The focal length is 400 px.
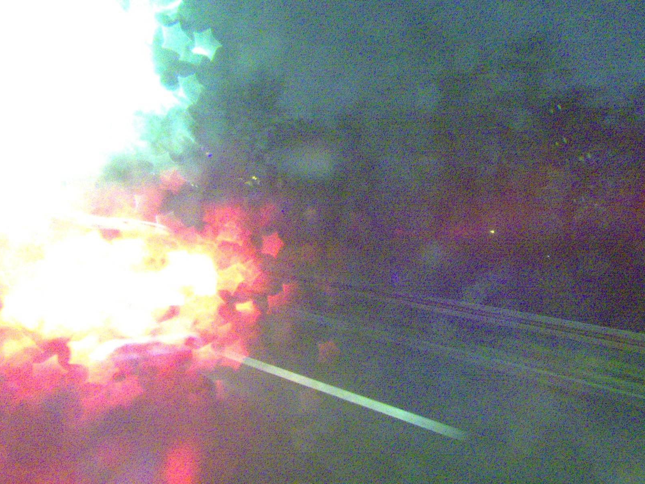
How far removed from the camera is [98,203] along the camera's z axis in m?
40.7

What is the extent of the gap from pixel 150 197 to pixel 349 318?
29174 mm

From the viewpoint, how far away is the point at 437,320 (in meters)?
9.69

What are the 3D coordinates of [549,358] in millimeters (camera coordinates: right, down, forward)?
(3977, 1969, 6817)

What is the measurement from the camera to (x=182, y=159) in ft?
41.4

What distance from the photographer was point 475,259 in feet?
44.2

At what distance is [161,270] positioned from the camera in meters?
3.14

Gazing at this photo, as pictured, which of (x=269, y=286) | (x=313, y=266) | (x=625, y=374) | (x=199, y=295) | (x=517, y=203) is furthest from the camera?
(x=313, y=266)

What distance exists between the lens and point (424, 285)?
15.7m

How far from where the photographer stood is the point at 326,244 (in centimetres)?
2191

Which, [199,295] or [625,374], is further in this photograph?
[625,374]

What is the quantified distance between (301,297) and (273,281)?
1122 mm

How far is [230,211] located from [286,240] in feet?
43.7

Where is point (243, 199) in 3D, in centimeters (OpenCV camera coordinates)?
(-640, -332, 3241)

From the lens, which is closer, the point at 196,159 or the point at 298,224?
the point at 196,159

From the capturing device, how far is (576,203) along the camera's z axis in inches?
591

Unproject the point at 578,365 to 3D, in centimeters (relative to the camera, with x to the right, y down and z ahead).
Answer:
(445, 207, 674)

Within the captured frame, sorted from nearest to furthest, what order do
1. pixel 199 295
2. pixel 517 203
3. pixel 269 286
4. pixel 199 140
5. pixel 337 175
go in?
pixel 199 295 < pixel 269 286 < pixel 199 140 < pixel 517 203 < pixel 337 175

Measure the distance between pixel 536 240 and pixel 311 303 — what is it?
851 centimetres

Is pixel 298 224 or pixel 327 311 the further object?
pixel 298 224

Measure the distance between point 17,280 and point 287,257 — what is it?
59.5ft

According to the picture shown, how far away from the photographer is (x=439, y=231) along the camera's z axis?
14987 millimetres

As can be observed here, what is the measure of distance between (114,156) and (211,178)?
4.61 metres
